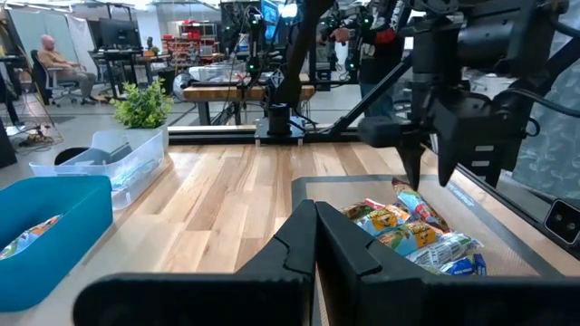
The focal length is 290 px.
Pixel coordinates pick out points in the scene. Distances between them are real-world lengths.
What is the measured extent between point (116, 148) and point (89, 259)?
0.327 m

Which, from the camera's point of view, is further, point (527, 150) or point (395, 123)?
point (527, 150)

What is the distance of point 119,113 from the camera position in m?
0.620

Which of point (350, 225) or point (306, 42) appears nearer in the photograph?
point (350, 225)

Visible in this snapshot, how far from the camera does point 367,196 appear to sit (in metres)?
0.499

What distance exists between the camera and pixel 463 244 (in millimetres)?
355

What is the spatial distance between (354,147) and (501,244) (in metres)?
0.404

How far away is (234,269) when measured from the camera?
1.129ft

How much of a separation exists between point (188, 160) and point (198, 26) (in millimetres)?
3689

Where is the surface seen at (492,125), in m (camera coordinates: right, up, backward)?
(0.211, 0.043, -0.307)

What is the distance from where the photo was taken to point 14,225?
1.283 ft

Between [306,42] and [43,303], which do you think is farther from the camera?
[306,42]

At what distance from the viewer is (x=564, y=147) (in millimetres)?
1450

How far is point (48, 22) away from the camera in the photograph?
12.129 feet

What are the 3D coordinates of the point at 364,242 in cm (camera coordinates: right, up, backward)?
(1.8, -1.9, -7.1)

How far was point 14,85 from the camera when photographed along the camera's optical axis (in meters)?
3.504

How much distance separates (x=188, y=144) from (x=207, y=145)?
5.3 cm
